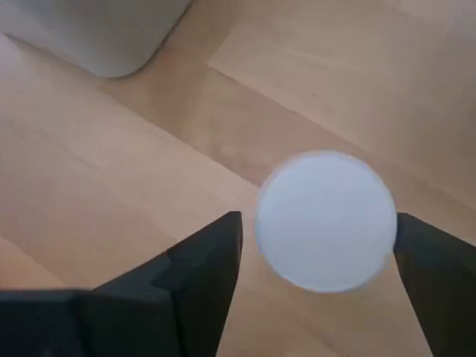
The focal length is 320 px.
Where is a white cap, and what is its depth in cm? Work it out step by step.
Location: (325, 207)
Edges: (326, 152), (326, 292)
Span in the image = 292 − 152 = 140 px
Physical span ≈ 4.7 cm
Depth = focal length × physical span / span in the image = 320 × 4.7 / 140 = 10.7 cm
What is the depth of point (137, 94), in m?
0.192
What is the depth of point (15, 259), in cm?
16.6
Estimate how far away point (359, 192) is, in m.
0.108
